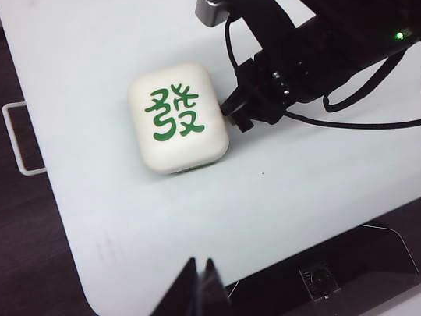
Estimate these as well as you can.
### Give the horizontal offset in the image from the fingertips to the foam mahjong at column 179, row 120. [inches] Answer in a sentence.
Centering the tool tip on the foam mahjong at column 179, row 120 calls for a sideways translation of 1.8 inches left.

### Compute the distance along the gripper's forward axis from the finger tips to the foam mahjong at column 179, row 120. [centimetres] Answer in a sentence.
Only counting the approach direction, the foam mahjong at column 179, row 120 is forward of the fingertip plane by 23.5 centimetres.

